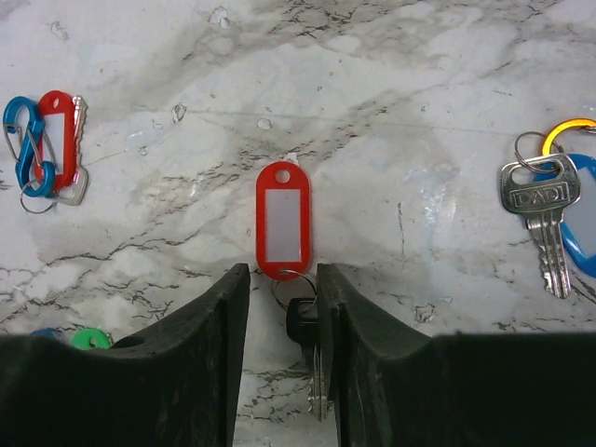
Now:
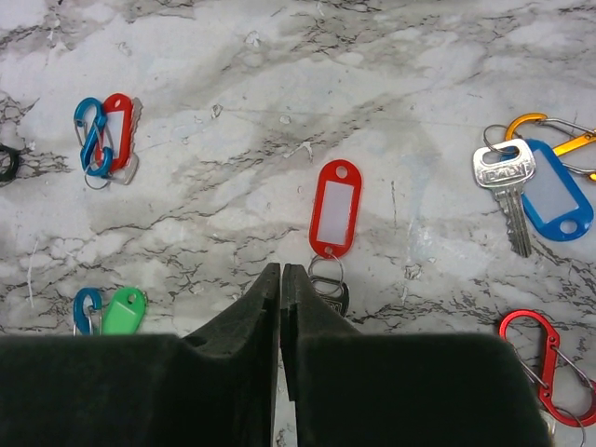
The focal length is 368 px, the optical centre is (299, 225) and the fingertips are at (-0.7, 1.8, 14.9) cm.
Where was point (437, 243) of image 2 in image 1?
[453, 279]
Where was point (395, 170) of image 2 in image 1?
[402, 190]
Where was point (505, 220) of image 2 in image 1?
[537, 252]
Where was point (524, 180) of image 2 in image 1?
[565, 205]
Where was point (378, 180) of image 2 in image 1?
[381, 201]
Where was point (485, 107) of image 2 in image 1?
[516, 108]
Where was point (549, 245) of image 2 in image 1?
[591, 283]
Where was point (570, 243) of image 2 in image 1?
out of view
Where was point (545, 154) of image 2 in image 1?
[593, 173]
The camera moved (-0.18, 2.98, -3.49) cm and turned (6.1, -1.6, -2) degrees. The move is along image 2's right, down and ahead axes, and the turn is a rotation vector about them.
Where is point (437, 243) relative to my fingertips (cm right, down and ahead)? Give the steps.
Match in image 1: (453, 279)
Lens distortion: small
Without the rotation = (453, 279) rotated by (-6.1, 1.6, 2) degrees = (466, 327)
Parallax in y = 327 - 243 = 84 px
Pixels from centre = 327 - 225 = 102 px
Depth = (focal length * move down - pixels from centre * move ahead) / parallax = (368 * 2.98 - 102 * (-3.49)) / 84 = (1096.64 - (-355.98)) / 84 = 1452.62 / 84 = 17.3 cm
Right of the camera = (x - centre x) * depth / focal length = (437 - 299) * 17.3 / 368 = 6.5 cm
Down from the camera = (y - centre y) * depth / focal length = (243 - 225) * 17.3 / 368 = 0.8 cm
Offset = (right, down, depth) - fingertips = (6.5, 0.8, 17.3) - (-0.7, 1.8, 14.9) = (7.2, -1.0, 2.4) cm
Between the fingers? no
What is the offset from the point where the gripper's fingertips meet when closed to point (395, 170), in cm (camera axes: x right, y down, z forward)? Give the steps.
Match in image 1: (402, 190)
Lens distortion: small
Without the rotation = (402, 190) rotated by (-6.1, 1.6, 2) degrees = (413, 233)
Parallax in y = 233 - 170 = 63 px
Pixels from centre = 233 - 225 = 8 px
Depth = (focal length * move down - pixels from centre * move ahead) / parallax = (368 * 2.98 - 8 * (-3.49)) / 63 = (1096.64 - (-27.92)) / 63 = 1124.56 / 63 = 17.9 cm
Right of the camera = (x - centre x) * depth / focal length = (395 - 299) * 17.9 / 368 = 4.7 cm
Down from the camera = (y - centre y) * depth / focal length = (170 - 225) * 17.9 / 368 = -2.7 cm
Offset = (right, down, depth) - fingertips = (4.7, -2.7, 17.9) - (-0.7, 1.8, 14.9) = (5.4, -4.5, 3.0) cm
Between the fingers? no
